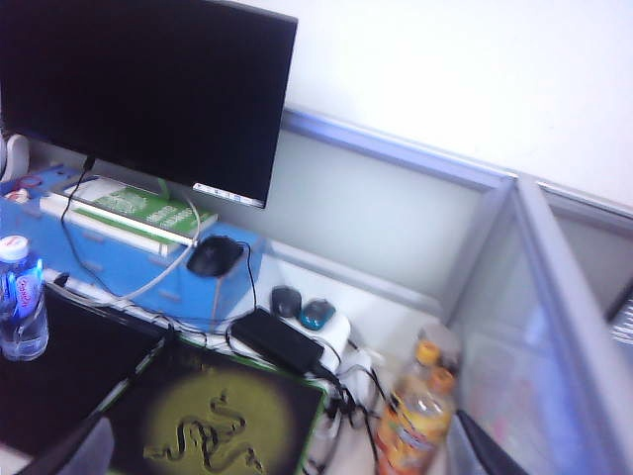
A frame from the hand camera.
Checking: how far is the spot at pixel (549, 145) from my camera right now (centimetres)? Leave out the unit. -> 73.9
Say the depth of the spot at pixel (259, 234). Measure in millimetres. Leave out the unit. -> 959
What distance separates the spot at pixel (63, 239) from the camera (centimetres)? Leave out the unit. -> 81.7
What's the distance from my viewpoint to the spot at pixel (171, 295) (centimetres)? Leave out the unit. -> 79.2
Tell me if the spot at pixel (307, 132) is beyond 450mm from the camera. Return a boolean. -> True
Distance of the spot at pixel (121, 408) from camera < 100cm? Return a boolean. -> True
